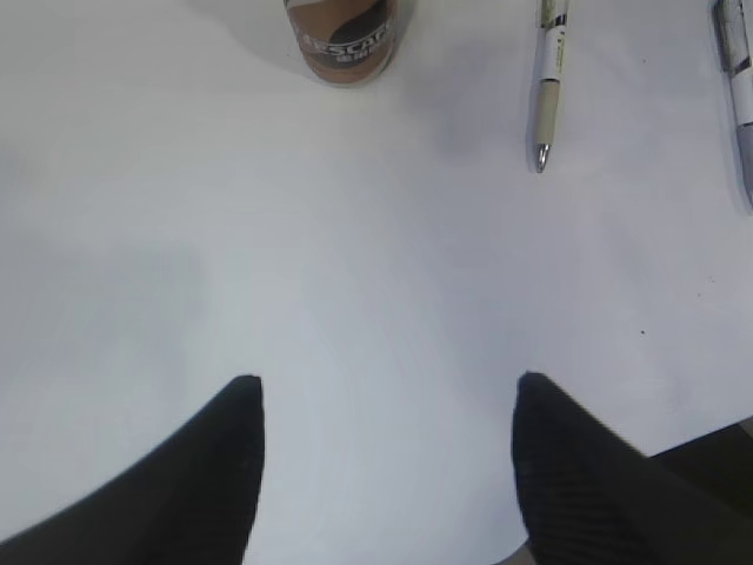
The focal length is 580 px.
[request] Moving the pen at (x=545, y=126) away from the photo's centre by pulling: which side is the puller on, right or left?
[reply] Right
[request] Suppose the pen at (x=545, y=126) and the coffee at (x=346, y=35) switched positions. On which side of the pen at (x=545, y=126) would the coffee at (x=346, y=35) then be, right or left?
[reply] Right
